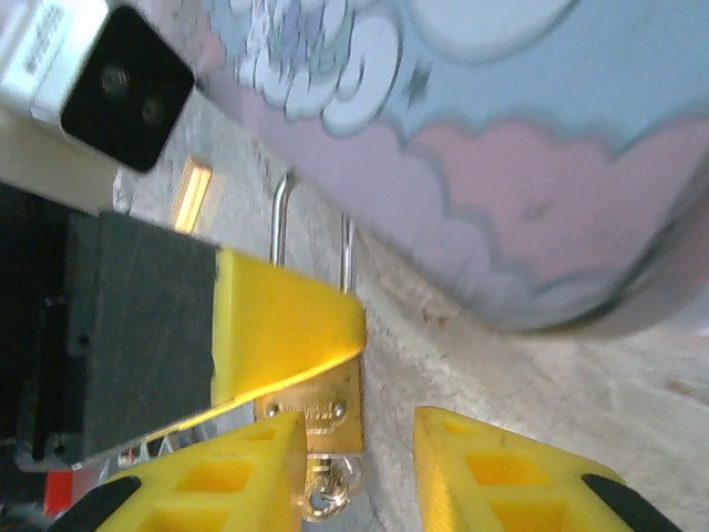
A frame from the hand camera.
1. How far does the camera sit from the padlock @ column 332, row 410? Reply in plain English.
I'd estimate 10.8 cm.
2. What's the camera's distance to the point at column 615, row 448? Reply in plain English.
I'd estimate 10.2 cm.
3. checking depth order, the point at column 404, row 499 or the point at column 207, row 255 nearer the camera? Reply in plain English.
The point at column 207, row 255, it seems.
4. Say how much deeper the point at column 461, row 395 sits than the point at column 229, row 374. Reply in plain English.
My estimate is 4.7 cm.
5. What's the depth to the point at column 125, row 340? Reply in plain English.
It's 9.3 cm away.
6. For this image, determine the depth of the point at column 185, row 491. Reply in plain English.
Roughly 6.5 cm.
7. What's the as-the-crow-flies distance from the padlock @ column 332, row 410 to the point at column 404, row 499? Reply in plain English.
Close to 6.6 cm.
